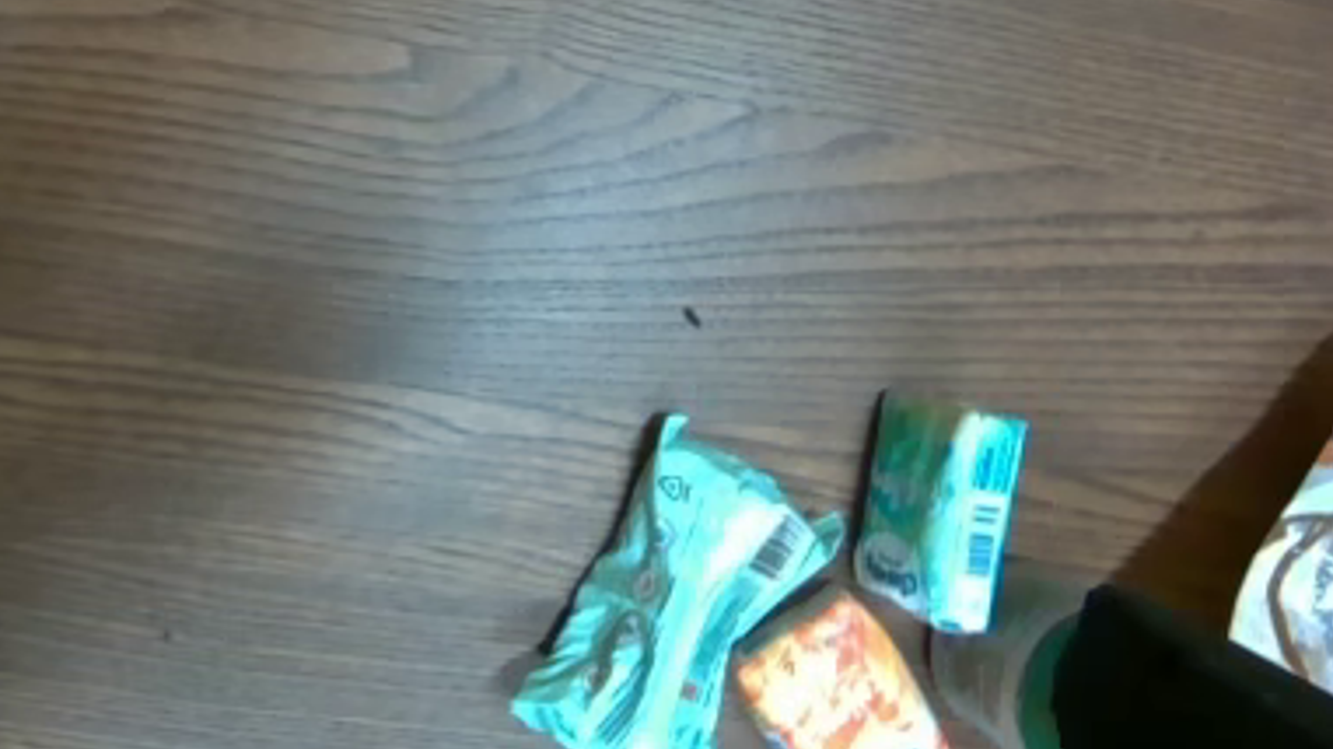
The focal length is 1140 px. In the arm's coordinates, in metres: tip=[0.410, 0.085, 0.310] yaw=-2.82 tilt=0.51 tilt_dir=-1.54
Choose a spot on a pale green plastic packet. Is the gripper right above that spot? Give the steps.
Pale green plastic packet: at (722, 547)
Going straight down, the gripper lands at: (357, 353)
Offset right in the picture ≈ 0.126 m
Offset up in the picture ≈ -0.065 m
Picture right, in the arm's axes = (cos(yaw), sin(yaw)) = (cos(-2.82), sin(-2.82)) = (-0.949, -0.316)
Picture up, in the arm's axes = (-sin(yaw), cos(yaw)) = (0.316, -0.949)
Move = offset right × picture right + offset up × picture up = 0.126 × (-0.949, -0.316) + (-0.065) × (0.316, -0.949) = (-0.140, 0.022) m
New position = tip + move = (0.410, 0.085) + (-0.140, 0.022) = (0.270, 0.107) m
Length of the move = √((-0.140)² + 0.022²) = 0.142 m
Lined up (within 0.02 m)? 0.142 ≥ 0.02, so no
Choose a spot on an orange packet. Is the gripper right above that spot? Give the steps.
Orange packet: at (837, 705)
Going straight down, the gripper lands at: (357, 353)
Offset right in the picture ≈ 0.171 m
Offset up in the picture ≈ -0.125 m
Picture right, in the arm's axes = (cos(yaw), sin(yaw)) = (cos(-2.82), sin(-2.82)) = (-0.949, -0.316)
Picture up, in the arm's axes = (-sin(yaw), cos(yaw)) = (0.316, -0.949)
Move = offset right × picture right + offset up × picture up = 0.171 × (-0.949, -0.316) + (-0.125) × (0.316, -0.949) = (-0.202, 0.065) m
New position = tip + move = (0.410, 0.085) + (-0.202, 0.065) = (0.208, 0.150) m
Length of the move = √((-0.202)² + 0.065²) = 0.212 m
Lined up (within 0.02 m)? 0.212 ≥ 0.02, so no
